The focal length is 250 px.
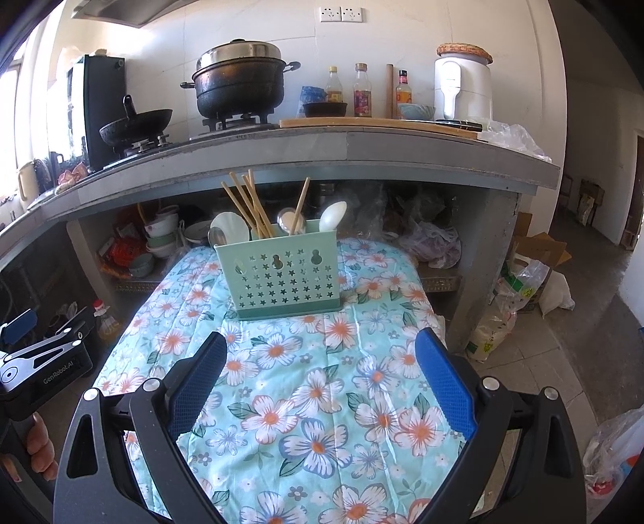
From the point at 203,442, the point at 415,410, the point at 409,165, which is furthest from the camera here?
the point at 409,165

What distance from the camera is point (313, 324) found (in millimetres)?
380

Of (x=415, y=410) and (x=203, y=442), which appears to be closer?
(x=203, y=442)

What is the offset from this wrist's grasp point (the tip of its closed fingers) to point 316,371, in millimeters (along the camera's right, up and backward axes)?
(-4, -106, -187)

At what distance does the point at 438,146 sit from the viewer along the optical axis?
419mm

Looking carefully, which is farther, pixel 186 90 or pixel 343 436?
pixel 186 90

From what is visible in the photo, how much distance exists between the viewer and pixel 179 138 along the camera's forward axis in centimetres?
91.8

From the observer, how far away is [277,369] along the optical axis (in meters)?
0.317

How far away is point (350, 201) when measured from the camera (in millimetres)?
722

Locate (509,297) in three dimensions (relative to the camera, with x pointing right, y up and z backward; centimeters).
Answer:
(70.3, -11.5, -71.0)

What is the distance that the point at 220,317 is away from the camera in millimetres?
413

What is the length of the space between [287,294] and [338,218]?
5.76 inches

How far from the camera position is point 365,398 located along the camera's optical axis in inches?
10.98

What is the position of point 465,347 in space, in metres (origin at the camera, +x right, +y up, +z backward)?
(0.606, -0.335, -0.855)

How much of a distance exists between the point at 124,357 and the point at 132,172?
432 millimetres

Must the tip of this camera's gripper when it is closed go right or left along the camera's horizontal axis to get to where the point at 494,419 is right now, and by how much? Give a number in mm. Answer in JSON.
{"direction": "right", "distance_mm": 51}

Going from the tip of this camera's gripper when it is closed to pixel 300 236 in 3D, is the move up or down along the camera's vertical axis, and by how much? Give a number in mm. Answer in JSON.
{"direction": "up", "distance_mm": 80}

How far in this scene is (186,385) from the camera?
7.0 centimetres

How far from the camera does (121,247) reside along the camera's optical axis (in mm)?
778

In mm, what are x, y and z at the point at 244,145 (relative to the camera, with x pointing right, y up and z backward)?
(-148, 239, -434)

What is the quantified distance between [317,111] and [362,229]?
1.372 feet

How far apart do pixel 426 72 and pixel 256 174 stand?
2.846 feet

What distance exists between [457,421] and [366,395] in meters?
0.247

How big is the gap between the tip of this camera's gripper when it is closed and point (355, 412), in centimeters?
20.1

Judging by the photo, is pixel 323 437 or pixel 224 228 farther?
pixel 224 228

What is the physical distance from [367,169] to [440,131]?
193 mm

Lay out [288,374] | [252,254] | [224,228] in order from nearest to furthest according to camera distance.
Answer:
[288,374]
[252,254]
[224,228]
